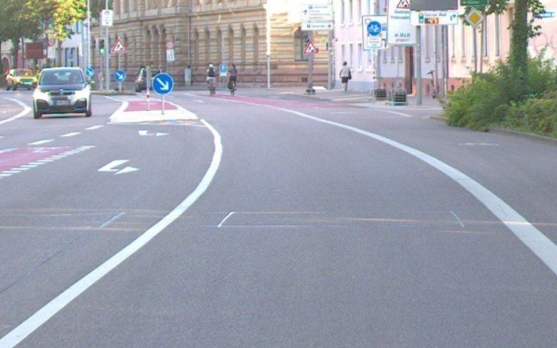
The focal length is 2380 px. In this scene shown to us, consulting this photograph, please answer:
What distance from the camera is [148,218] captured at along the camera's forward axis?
23262 mm

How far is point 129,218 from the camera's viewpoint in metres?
23.3

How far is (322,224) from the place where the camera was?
73.4 feet

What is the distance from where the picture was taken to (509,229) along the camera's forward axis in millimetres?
21377

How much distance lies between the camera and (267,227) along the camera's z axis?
72.4 feet

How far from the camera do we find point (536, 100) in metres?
54.2

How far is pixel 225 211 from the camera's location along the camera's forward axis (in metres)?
24.3

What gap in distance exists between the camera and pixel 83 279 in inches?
658
